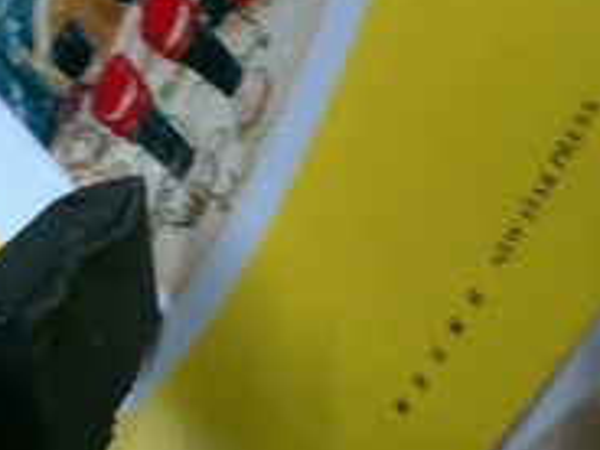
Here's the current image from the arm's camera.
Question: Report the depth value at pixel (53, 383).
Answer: Pixel (53, 383) sits about 6.7 cm away.

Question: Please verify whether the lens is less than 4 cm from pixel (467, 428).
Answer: No.

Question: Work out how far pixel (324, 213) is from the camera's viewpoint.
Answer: Somewhere near 9.8 cm.

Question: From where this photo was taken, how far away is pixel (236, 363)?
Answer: It's about 10.3 cm away.

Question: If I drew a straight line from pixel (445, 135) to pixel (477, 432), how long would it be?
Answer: Approximately 3.7 cm.

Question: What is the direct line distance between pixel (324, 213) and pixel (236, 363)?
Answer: Estimated: 2.5 cm.

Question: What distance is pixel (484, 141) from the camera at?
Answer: Roughly 8.6 cm from the viewpoint.

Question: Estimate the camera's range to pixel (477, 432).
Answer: That's 8.5 cm.

